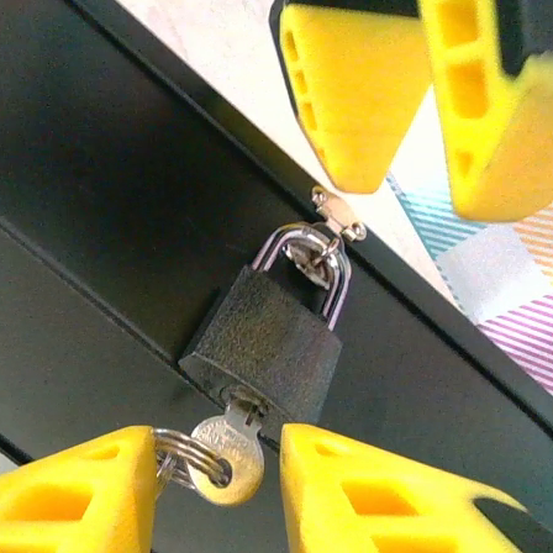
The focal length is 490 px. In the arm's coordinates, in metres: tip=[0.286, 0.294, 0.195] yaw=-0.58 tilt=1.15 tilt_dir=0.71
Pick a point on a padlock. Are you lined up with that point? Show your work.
Padlock: at (266, 341)
Going straight down, the gripper lands at: (199, 458)
Offset right in the picture ≈ 0.014 m
Offset up in the picture ≈ 0.027 m
Picture right, in the arm's axes = (cos(yaw), sin(yaw)) = (cos(-0.58), sin(-0.58)) = (0.836, -0.548)
Picture up, in the arm's axes = (-sin(yaw), cos(yaw)) = (0.548, 0.836)
Move = offset right × picture right + offset up × picture up = 0.014 × (0.836, -0.548) + 0.027 × (0.548, 0.836) = (0.026, 0.015) m
New position = tip + move = (0.286, 0.294) + (0.026, 0.015) = (0.312, 0.309) m
Distance to move = √(0.026² + 0.015²) = 0.030 m
Lined up (within 0.02 m)? 0.030 ≥ 0.02, so no
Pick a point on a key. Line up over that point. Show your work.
Key: at (235, 457)
Going straight down, the gripper lands at: (199, 458)
Offset right in the picture ≈ 0.007 m
Offset up in the picture ≈ 0.001 m
Picture right, in the arm's axes = (cos(yaw), sin(yaw)) = (cos(-0.58), sin(-0.58)) = (0.836, -0.548)
Picture up, in the arm's axes = (-sin(yaw), cos(yaw)) = (0.548, 0.836)
Move = offset right × picture right + offset up × picture up = 0.007 × (0.836, -0.548) + 0.001 × (0.548, 0.836) = (0.006, -0.003) m
New position = tip + move = (0.286, 0.294) + (0.006, -0.003) = (0.292, 0.291) m
Distance to move = √(0.006² + (-0.003)²) = 0.007 m
Lined up before moving (within 0.02 m)? 0.007 < 0.02, so yes
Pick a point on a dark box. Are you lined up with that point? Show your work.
Dark box: at (43, 193)
Going straight down, the gripper lands at: (199, 458)
Offset right in the picture ≈ -0.042 m
Offset up in the picture ≈ 0.055 m
Picture right, in the arm's axes = (cos(yaw), sin(yaw)) = (cos(-0.58), sin(-0.58)) = (0.836, -0.548)
Picture up, in the arm's axes = (-sin(yaw), cos(yaw)) = (0.548, 0.836)
Move = offset right × picture right + offset up × picture up = -0.042 × (0.836, -0.548) + 0.055 × (0.548, 0.836) = (-0.005, 0.069) m
New position = tip + move = (0.286, 0.294) + (-0.005, 0.069) = (0.281, 0.363) m
Distance to move = √((-0.005)² + 0.069²) = 0.069 m
Lined up (within 0.02 m)? 0.069 ≥ 0.02, so no
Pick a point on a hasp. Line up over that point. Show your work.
Hasp: at (337, 211)
Going straight down, the gripper lands at: (199, 458)
Offset right in the picture ≈ 0.042 m
Offset up in the picture ≈ 0.078 m
Picture right, in the arm's axes = (cos(yaw), sin(yaw)) = (cos(-0.58), sin(-0.58)) = (0.836, -0.548)
Picture up, in the arm's axes = (-sin(yaw), cos(yaw)) = (0.548, 0.836)
Move = offset right × picture right + offset up × picture up = 0.042 × (0.836, -0.548) + 0.078 × (0.548, 0.836) = (0.078, 0.042) m
New position = tip + move = (0.286, 0.294) + (0.078, 0.042) = (0.364, 0.336) m
Distance to move = √(0.078² + 0.042²) = 0.089 m
Lined up before moving (within 0.02 m)? 0.089 ≥ 0.02, so no
